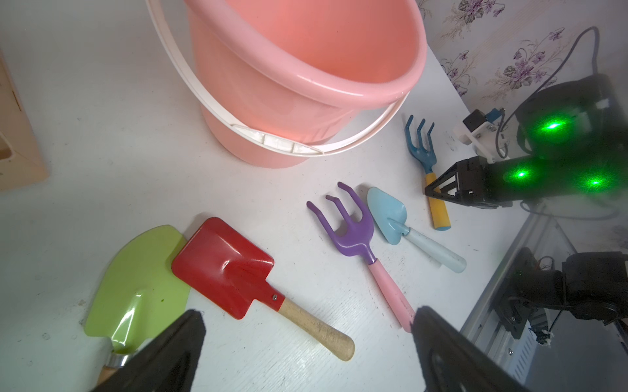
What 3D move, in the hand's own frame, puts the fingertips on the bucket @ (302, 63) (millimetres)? left by 4, up by 93, forward by 78
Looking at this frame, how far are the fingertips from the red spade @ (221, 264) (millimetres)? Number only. 167
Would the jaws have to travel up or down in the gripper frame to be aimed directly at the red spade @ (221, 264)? down
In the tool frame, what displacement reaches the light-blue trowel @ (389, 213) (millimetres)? right by 129, down by 100, forward by 243
